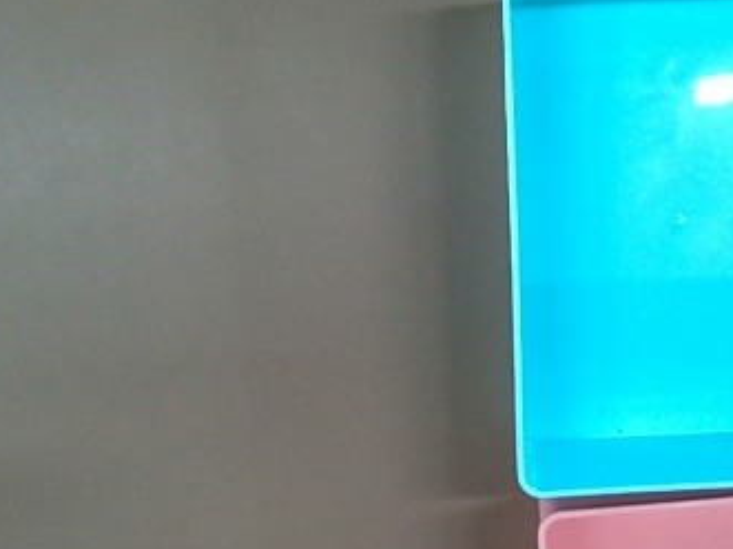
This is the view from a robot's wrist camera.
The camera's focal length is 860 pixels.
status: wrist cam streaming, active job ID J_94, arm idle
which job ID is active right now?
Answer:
J_94
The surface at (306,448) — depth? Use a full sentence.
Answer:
The surface at (306,448) has a depth from the camera of 608 mm.
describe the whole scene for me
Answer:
A plain grey surface fills the left and middle of the view. On the right is a bright blue, open plastic bin, cut off by the frame, with a glare spot inside it. Below it, the corner of a pink bin shows at the bottom right.
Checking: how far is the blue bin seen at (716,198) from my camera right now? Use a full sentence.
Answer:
The z-distance from the camera to the blue bin seen at (716,198) is 573 mm.
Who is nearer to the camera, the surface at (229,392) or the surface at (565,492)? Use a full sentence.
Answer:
Between the surface at (229,392) and the surface at (565,492), the one more in the foreground is the surface at (565,492).
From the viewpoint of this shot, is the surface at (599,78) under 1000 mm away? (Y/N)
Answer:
Y
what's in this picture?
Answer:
A bright blue plastic bin and part of a pink one on a plain grey surface.
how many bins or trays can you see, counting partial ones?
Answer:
Two
